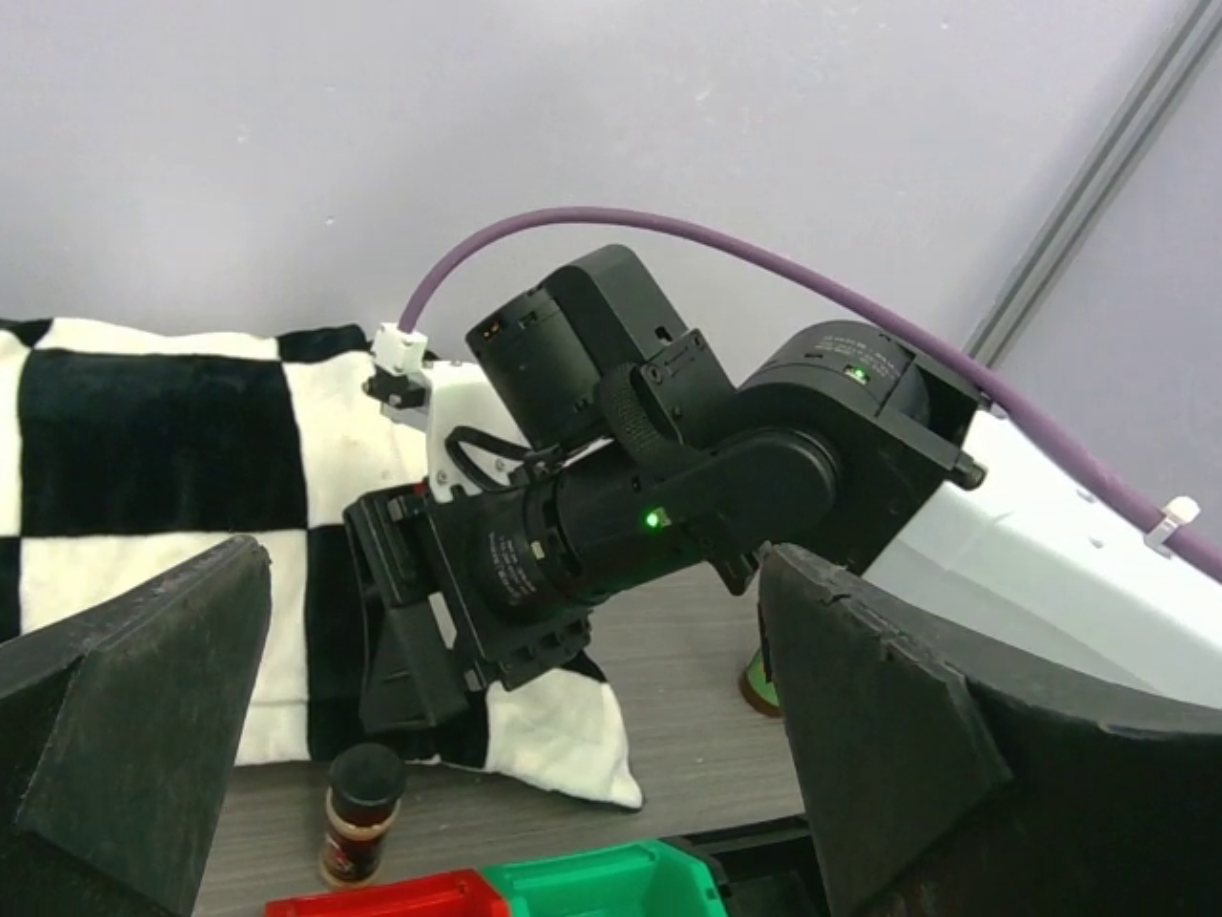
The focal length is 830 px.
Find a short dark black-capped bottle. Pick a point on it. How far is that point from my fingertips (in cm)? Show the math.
Where the fingertips would meet: at (512, 563), depth ≈ 14.9 cm
Short dark black-capped bottle: at (367, 768), depth ≈ 44.3 cm
Ahead = object depth − fingertip depth = 44.3 − 14.9 = 29.4 cm
Right of the fingertips ≈ -8.3 cm
Down from the fingertips ≈ 14.6 cm
Distance = √(ahead² + right² + down²) = √(29.4² + (-8.3)² + 14.6²) = 33.9 cm
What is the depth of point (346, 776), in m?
0.437
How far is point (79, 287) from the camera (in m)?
0.647
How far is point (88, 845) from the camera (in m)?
0.088
